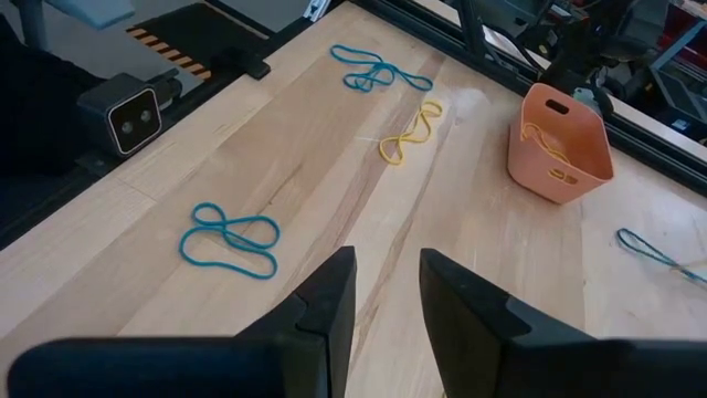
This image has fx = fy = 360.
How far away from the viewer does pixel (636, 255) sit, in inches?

16.4 in

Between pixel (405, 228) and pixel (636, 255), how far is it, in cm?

30.0 cm

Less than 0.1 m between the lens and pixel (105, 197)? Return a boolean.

False

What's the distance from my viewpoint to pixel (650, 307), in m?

0.374 m

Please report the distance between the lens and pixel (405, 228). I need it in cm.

33.4 cm

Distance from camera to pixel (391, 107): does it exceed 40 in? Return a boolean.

False

